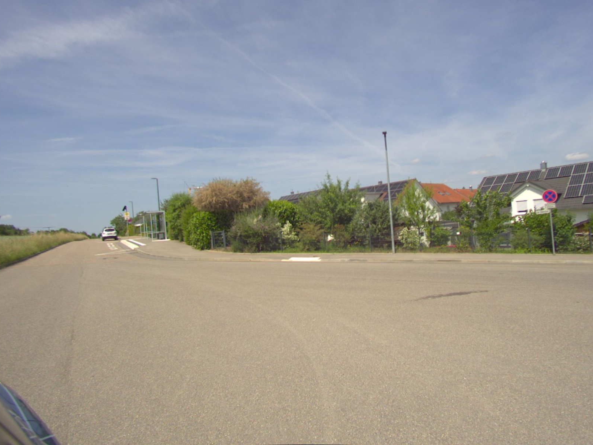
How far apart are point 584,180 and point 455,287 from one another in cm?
3066

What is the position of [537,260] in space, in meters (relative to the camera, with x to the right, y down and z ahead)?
(9.90, 1.54, 14.86)

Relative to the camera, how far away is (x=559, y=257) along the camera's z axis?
15.7m

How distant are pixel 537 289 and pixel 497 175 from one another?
34.3m

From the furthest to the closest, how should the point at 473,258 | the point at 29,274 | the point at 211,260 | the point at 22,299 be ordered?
the point at 211,260
the point at 473,258
the point at 29,274
the point at 22,299

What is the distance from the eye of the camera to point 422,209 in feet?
70.3

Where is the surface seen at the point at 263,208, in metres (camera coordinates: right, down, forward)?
(-1.99, -0.84, 22.45)

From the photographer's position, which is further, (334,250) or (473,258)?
(334,250)

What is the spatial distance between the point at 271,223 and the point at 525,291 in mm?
15312

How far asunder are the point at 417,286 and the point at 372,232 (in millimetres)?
10309

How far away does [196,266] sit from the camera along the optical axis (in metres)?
16.5

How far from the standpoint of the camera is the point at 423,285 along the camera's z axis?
31.2 feet

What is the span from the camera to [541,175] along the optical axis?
114 ft

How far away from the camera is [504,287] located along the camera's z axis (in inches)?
354

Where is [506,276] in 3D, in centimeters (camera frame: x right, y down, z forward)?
(634, 158, 1091)

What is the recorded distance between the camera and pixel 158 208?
37.4m

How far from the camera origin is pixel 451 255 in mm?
17513

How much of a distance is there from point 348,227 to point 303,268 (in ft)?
32.5

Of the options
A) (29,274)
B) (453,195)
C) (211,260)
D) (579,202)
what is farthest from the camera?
(453,195)

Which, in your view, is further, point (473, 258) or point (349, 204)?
point (349, 204)

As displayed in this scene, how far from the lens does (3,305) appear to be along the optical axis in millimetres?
7922

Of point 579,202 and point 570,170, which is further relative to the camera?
point 570,170

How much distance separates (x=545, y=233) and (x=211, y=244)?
1834 centimetres
